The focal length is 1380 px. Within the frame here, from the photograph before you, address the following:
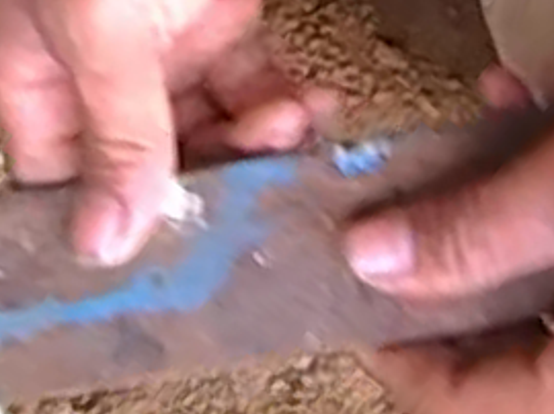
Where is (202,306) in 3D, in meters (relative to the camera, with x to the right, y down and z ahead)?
(-0.018, 0.024, 0.330)

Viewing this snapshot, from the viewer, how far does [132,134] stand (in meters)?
0.32

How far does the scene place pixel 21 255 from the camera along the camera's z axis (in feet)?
1.10

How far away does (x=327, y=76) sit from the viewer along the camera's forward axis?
0.53 meters

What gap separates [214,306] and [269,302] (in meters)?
0.01

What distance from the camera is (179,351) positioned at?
0.33m

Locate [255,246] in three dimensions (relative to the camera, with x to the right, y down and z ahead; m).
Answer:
(-0.005, 0.010, 0.335)

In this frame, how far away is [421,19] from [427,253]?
9.58 inches

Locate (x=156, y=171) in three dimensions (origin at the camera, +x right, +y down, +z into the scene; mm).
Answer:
(-28, -9, 326)

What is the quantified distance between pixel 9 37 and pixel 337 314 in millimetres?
103

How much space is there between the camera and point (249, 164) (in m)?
0.34

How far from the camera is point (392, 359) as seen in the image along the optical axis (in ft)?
1.08

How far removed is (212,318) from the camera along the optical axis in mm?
330

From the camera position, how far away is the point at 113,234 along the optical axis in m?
0.33

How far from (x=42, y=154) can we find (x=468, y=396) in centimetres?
11.9

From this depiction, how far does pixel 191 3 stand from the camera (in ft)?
1.01
